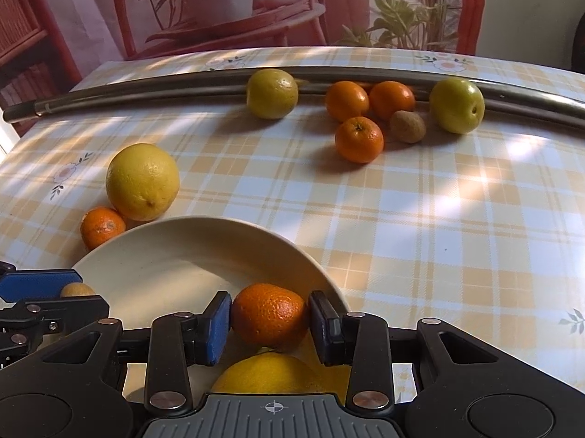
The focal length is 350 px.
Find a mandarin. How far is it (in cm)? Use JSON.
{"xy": [270, 321], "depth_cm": 12.7}
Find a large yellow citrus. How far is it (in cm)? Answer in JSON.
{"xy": [268, 374], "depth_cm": 11.1}
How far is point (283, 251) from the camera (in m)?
0.18
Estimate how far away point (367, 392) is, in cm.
6.1
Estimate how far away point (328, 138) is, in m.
0.28
